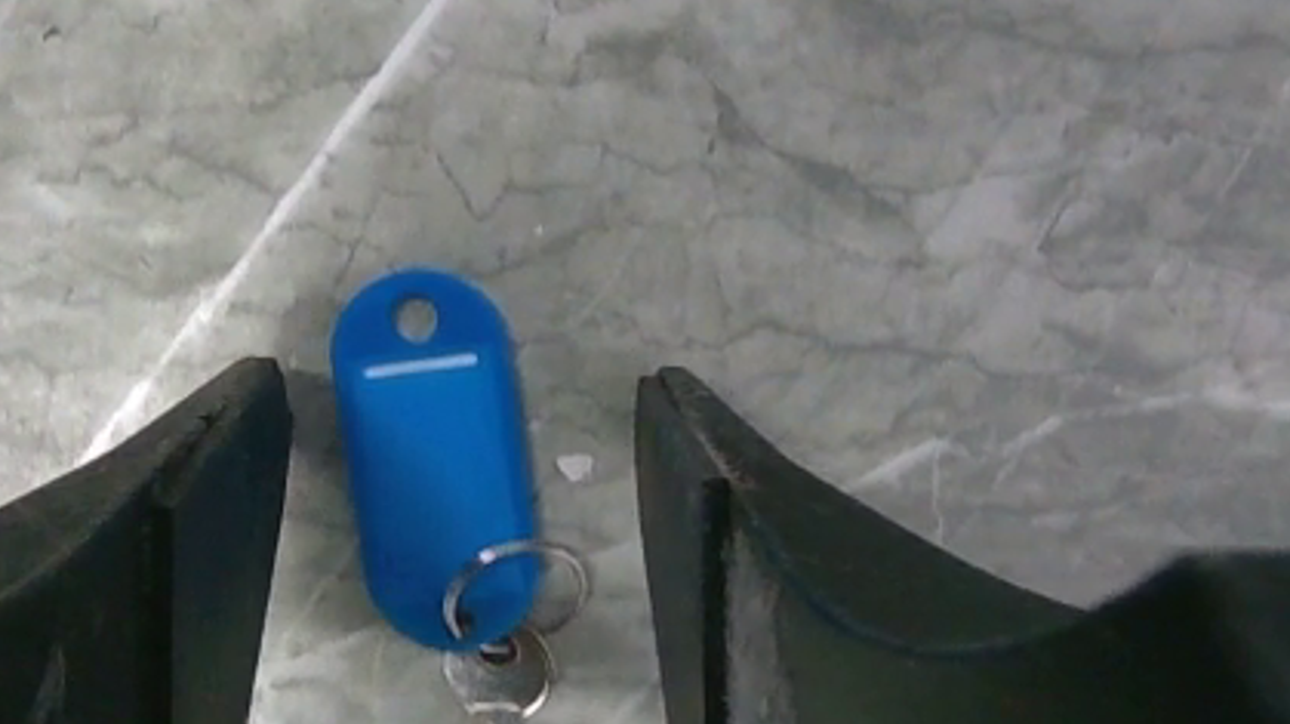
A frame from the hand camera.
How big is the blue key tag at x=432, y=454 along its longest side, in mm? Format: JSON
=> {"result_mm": 49}
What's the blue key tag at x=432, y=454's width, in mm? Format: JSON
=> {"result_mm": 23}
